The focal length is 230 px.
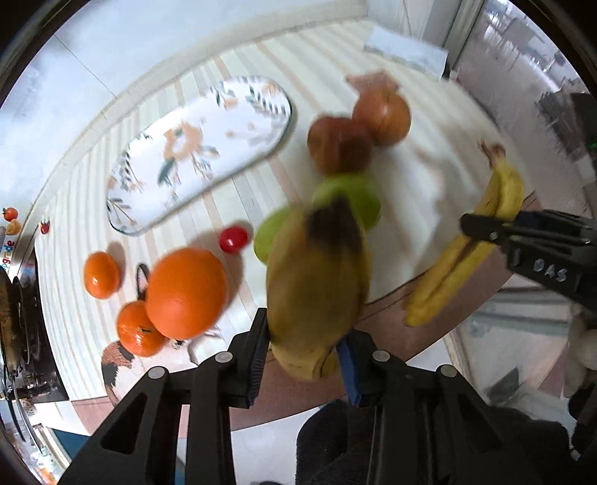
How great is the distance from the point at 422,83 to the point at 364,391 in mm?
431

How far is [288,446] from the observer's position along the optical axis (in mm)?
862

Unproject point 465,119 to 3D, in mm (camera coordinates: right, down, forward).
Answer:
(268, -218, 251)

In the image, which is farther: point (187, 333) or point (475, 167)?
point (475, 167)

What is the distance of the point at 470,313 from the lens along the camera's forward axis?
0.212 m

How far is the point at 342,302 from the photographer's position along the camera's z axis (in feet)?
0.233

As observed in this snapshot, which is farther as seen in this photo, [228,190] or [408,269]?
[228,190]

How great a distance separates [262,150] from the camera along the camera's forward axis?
0.257 m

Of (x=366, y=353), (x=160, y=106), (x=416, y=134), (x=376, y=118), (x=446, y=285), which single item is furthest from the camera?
(x=160, y=106)

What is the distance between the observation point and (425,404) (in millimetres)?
59

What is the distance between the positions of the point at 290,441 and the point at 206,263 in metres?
1.153

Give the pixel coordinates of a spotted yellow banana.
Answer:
[317,284]

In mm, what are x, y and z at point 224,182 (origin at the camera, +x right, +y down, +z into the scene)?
(-94, -88, 263)

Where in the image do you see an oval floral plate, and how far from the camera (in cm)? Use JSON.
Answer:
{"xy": [202, 149], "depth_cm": 27.0}

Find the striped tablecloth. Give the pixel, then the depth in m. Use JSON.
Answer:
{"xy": [410, 179], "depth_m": 0.244}

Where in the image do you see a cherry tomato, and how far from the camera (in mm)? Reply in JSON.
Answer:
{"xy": [233, 239], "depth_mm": 224}

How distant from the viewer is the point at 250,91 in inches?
10.42

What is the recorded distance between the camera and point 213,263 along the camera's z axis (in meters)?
0.203

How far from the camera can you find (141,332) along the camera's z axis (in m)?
0.195

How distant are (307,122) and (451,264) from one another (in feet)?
0.798

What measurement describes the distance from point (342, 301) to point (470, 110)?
42.3 centimetres
